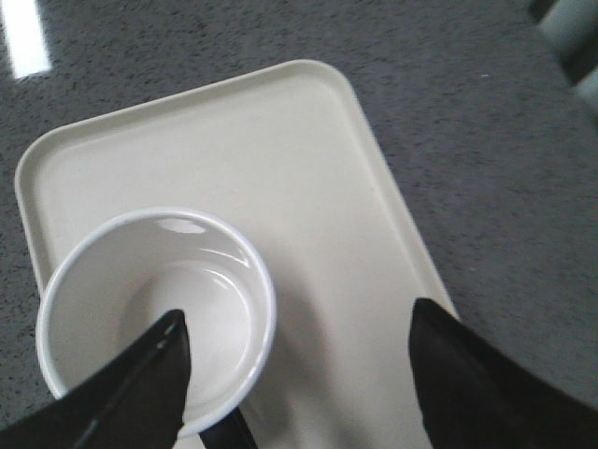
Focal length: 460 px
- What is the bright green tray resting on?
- The tray is cream or off-white, not bright green, and it rests on a dark grey speckled surface.
- Next: the spot at (363, 94) or the spot at (44, 253), which is closer to the camera? Answer in a sentence.
- Pretty sure it's the spot at (44, 253).
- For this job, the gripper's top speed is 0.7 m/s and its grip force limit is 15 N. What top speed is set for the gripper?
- 0.7 m/s
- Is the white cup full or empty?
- The white cup looks empty.
- Is the spot at (342, 181) nearer than 48 cm to the camera or not? Answer yes or no.
- Yes
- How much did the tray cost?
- Can't tell from the photo.
- What's the camera's distance to the spot at (321, 379)? Tell me briefly.
- Approximately 27.2 cm.
- What's the camera's distance to the mug at (206, 309)? Tell me briefly.
- Approximately 27.7 cm.
